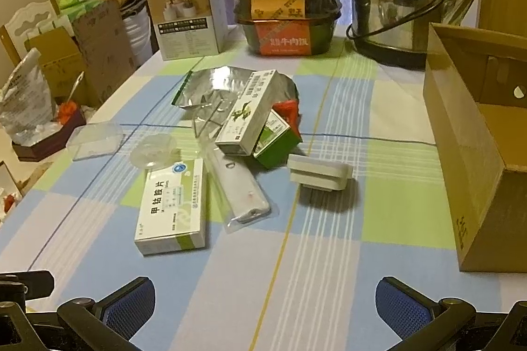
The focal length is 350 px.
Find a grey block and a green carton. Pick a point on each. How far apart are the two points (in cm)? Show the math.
Grey block: at (322, 174), depth ≈ 34.1 cm
Green carton: at (275, 139), depth ≈ 40.3 cm
Difference in the image plane ≈ 6.3 cm
Depth difference = 40.3 - 34.1 = 6.2 cm
Total distance = sqrt(difference in the image plane^2 + depth difference^2) = sqrt(6.3^2 + 6.2^2) = 8.8 cm
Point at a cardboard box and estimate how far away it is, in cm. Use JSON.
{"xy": [524, 172], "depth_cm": 19.9}
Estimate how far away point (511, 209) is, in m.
0.224
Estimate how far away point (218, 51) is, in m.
0.694
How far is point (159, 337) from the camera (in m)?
0.284
